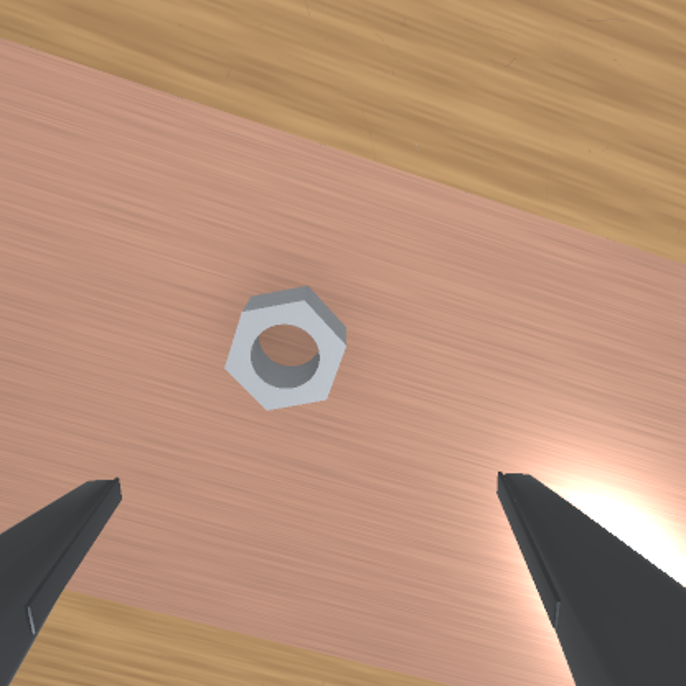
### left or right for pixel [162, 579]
Easy: left.

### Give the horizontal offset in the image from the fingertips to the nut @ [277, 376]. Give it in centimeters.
From here, 1.9 centimeters to the left.

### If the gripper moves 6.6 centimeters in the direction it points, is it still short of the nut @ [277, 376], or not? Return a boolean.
True

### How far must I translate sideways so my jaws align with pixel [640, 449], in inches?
It comes to 5.1 inches to the right.

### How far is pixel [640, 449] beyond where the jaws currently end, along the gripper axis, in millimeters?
Something like 110 millimeters.

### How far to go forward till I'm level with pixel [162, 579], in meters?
I'd say 0.108 meters.

